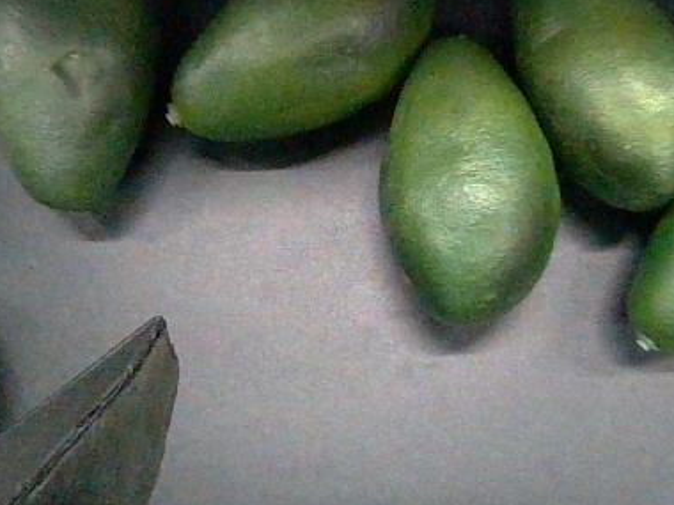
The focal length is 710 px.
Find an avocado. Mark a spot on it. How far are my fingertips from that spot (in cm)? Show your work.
Where the fingertips would meet: pixel (446, 337), depth ≈ 10.0 cm
Avocado: pixel (470, 179), depth ≈ 20.0 cm
Ahead = object depth - fingertip depth = 20.0 - 10.0 = 10.0 cm
Right of the fingertips ≈ 1.5 cm
Down from the fingertips ≈ -2.2 cm
Total distance = √(ahead² + right² + down²) = √(10.0² + 1.5² + (-2.2)²) = 10.3 cm
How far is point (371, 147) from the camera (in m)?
0.250
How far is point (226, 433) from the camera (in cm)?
22.4
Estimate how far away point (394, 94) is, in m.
0.254
